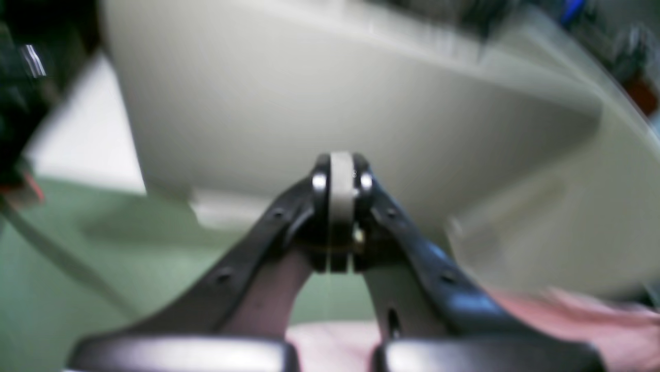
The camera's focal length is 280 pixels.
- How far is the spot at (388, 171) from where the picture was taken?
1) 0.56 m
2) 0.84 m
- 1
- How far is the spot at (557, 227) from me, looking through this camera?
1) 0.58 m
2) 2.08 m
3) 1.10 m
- 1
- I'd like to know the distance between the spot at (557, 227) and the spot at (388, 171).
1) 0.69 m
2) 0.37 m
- 2
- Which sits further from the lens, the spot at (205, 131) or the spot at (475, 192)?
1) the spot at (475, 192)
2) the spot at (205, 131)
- 1
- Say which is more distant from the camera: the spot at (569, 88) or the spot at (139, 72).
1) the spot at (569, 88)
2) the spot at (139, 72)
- 1
